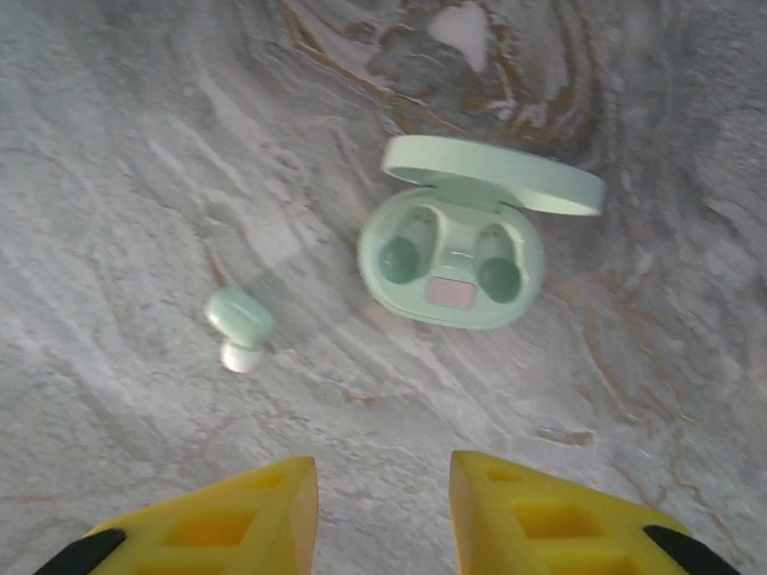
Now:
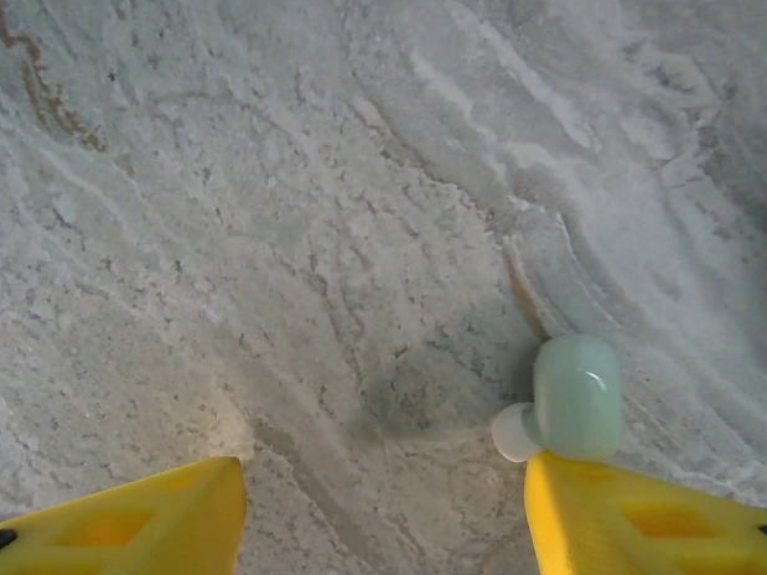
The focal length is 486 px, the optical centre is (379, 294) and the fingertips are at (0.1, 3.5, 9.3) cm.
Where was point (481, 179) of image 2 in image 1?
[190, 207]
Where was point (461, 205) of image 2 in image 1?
[179, 221]
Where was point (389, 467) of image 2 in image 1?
[141, 382]
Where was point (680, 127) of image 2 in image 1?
[293, 185]
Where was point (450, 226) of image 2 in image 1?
[173, 232]
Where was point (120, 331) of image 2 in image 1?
out of view
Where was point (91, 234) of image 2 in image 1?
out of view
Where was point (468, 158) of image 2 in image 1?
[182, 195]
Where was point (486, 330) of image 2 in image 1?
[198, 293]
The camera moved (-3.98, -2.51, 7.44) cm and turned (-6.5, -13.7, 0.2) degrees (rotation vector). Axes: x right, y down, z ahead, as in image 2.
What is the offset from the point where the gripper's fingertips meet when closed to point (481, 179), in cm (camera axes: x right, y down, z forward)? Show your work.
In image 1: (190, 207)
Lens distortion: small
With the camera's turn undone = (190, 207) rotated by (6.5, 13.7, -0.2) degrees = (311, 156)
Parallax in x = 311 - 481 = -170 px
Pixels from centre = 311 - 379 = -68 px
Depth = (focal length × move right - pixels from centre × move ahead) / parallax = (486 × (-3.98) - (-68) × 7.44) / (-170) = (-1934.28 - (-505.92)) / (-170) = -1428.36 / (-170) = 8.4 cm
Right of the camera = (x - centre x) × depth / focal length = (481 - 379) × 8.4 / 486 = 1.8 cm
Down from the camera = (y - centre y) × depth / focal length = (179 - 294) × 8.4 / 486 = -2.0 cm
From the fingertips = (right, down, depth) - fingertips = (1.8, -2.0, 8.4) - (0.1, 3.5, 9.3) = (1.7, -5.5, -0.9) cm
Between the fingers? no
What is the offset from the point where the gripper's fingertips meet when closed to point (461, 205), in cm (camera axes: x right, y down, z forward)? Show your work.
In image 1: (179, 221)
Lens distortion: small
With the camera's turn undone = (179, 221) rotated by (6.5, 13.7, -0.2) degrees = (302, 170)
Parallax in x = 302 - 461 = -159 px
Pixels from centre = 302 - 379 = -77 px
Depth = (focal length × move right - pixels from centre × move ahead) / parallax = (486 × (-3.98) - (-77) × 7.44) / (-159) = (-1934.28 - (-572.88)) / (-159) = -1361.4 / (-159) = 8.6 cm
Right of the camera = (x - centre x) × depth / focal length = (461 - 379) × 8.6 / 486 = 1.5 cm
Down from the camera = (y - centre y) × depth / focal length = (205 - 294) × 8.6 / 486 = -1.6 cm
From the fingertips = (right, down, depth) - fingertips = (1.5, -1.6, 8.6) - (0.1, 3.5, 9.3) = (1.4, -5.1, -0.7) cm
Between the fingers? no
